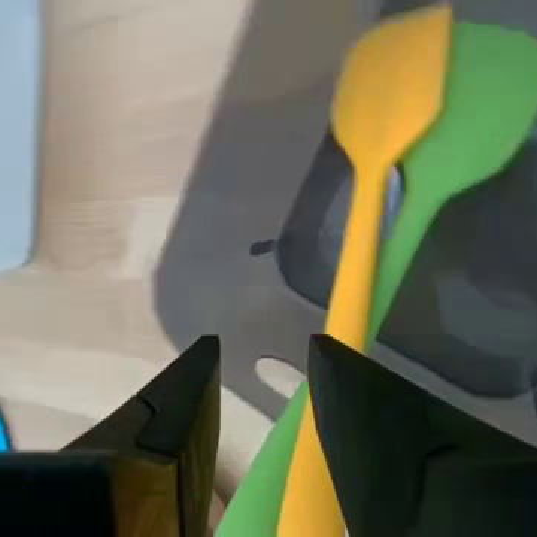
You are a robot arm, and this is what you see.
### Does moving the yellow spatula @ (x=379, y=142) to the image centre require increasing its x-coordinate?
no

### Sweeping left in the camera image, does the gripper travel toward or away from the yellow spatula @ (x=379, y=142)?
away from

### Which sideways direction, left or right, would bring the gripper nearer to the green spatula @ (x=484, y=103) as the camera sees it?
right

